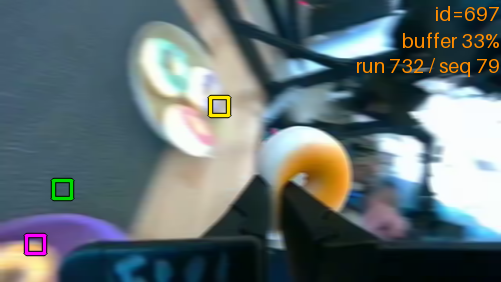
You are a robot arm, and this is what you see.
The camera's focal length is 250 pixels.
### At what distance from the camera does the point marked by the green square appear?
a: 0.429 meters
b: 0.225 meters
b

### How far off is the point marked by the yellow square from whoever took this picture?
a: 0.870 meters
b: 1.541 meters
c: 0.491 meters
c

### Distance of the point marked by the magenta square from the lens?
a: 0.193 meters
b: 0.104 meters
a

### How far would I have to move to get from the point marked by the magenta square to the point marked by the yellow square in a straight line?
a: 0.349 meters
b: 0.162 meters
a

